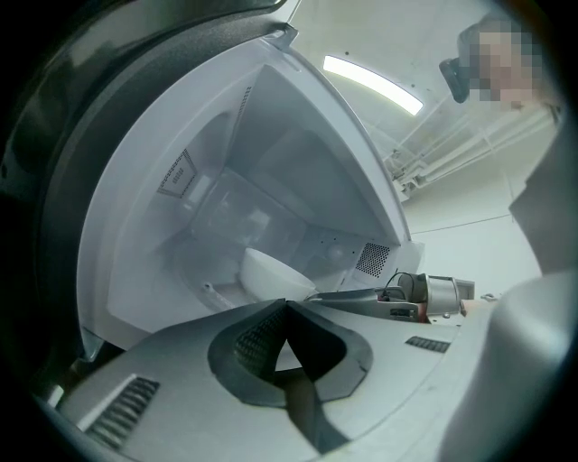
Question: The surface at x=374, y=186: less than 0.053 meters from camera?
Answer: no

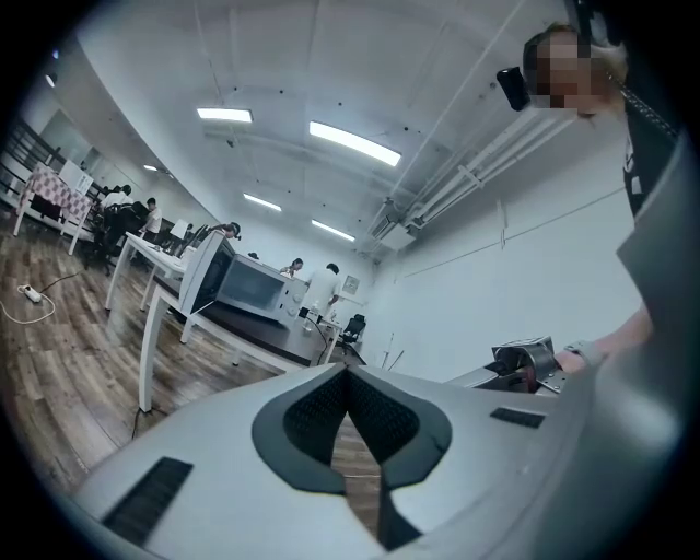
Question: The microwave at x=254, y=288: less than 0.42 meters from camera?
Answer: no

